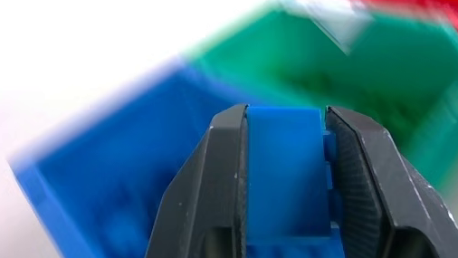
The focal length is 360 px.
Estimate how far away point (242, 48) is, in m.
0.29
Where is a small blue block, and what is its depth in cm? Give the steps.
Position in the image: (284, 167)
Opposite edges: (288, 108), (288, 236)
Size in the image = 236 - 108 = 128 px
Actual size: about 2.9 cm
Distance = focal length * actual size / size in the image = 360 * 2.9 / 128 = 8.2 cm
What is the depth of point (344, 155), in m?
0.08
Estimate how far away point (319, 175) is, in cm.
8.1
